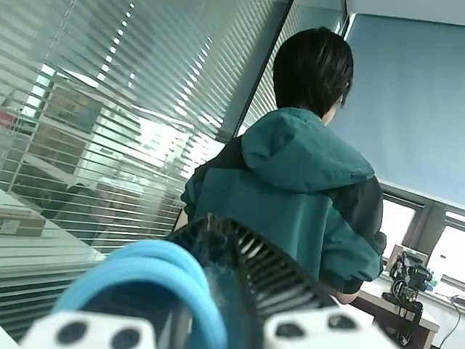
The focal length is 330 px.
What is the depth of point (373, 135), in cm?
212.0
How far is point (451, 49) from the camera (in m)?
2.013
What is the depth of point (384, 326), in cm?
140.6
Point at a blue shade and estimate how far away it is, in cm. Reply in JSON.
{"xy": [407, 109], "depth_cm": 206.4}
